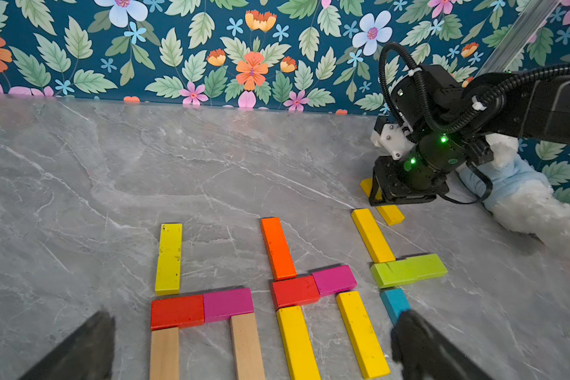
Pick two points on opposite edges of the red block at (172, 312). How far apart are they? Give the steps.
Real span ≈ 5.9 cm
Endpoints: (151, 315), (203, 310)
Span in pixels = √((203 − 151)² + (315 − 310)²) = 52 px
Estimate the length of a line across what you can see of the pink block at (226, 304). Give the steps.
Real span ≈ 6.0 cm
Endpoints: (204, 308), (252, 301)
Span in pixels = √((252 − 204)² + (308 − 301)²) = 49 px
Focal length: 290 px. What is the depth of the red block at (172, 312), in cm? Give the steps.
Depth = focal length × real span / span in pixels = 290 × 5.9 / 52 = 32.9 cm
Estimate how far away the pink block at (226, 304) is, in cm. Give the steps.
Depth = focal length × real span / span in pixels = 290 × 6.0 / 49 = 35.5 cm
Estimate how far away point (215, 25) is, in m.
0.55
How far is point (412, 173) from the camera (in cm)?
41.5
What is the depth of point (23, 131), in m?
0.49
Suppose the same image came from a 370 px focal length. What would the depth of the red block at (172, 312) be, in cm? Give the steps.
Depth = focal length × real span / span in pixels = 370 × 5.9 / 52 = 42.0 cm
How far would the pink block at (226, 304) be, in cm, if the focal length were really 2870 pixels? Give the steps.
Depth = focal length × real span / span in pixels = 2870 × 6.0 / 49 = 351.4 cm
